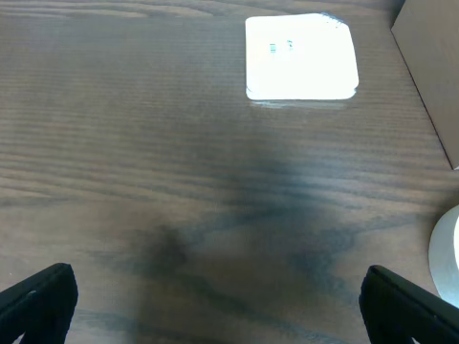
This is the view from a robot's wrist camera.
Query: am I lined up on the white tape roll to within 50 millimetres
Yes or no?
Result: No.
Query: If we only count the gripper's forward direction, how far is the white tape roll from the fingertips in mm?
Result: ~44 millimetres.
